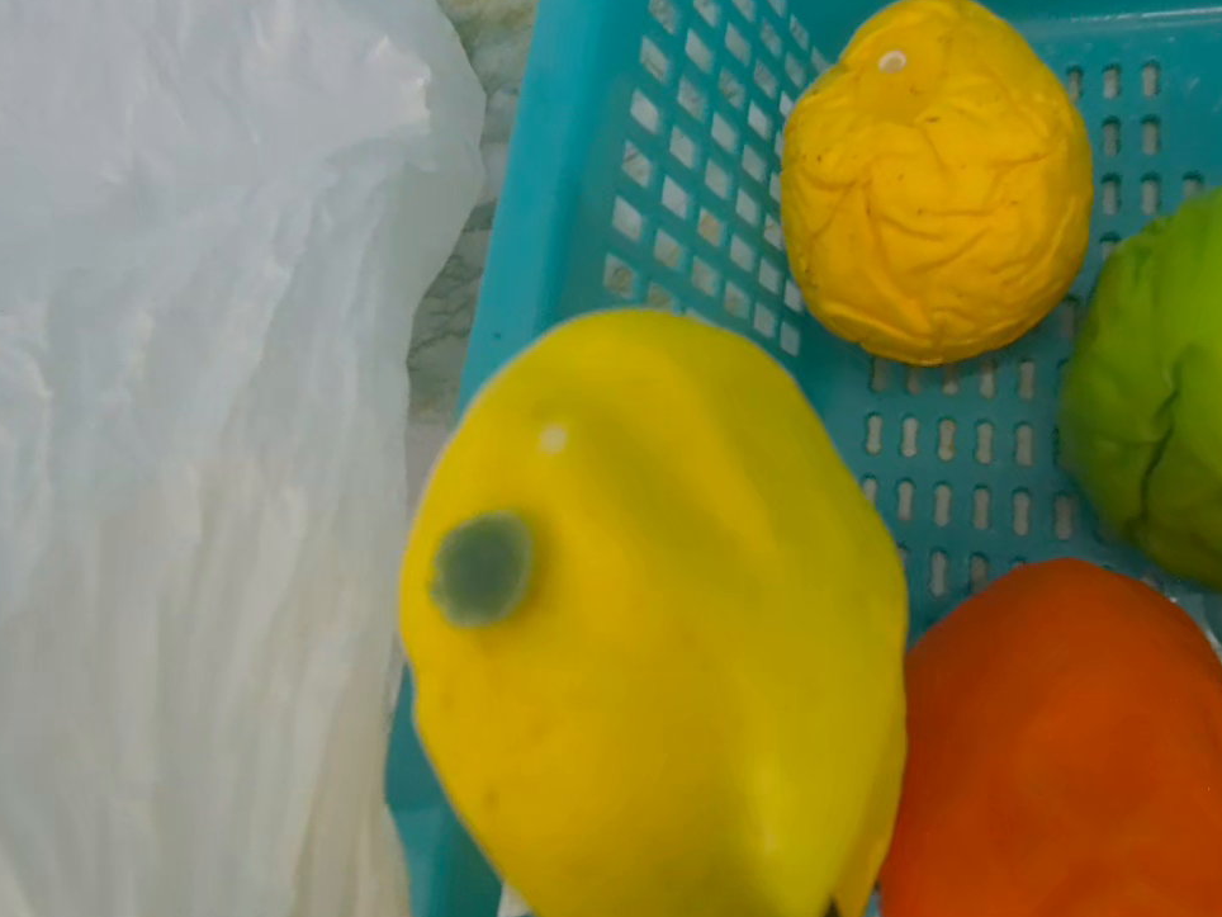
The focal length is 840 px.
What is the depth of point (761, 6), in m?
0.200
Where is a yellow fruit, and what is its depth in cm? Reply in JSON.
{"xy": [939, 179], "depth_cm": 15.9}
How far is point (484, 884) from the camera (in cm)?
11.7
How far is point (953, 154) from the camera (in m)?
0.159
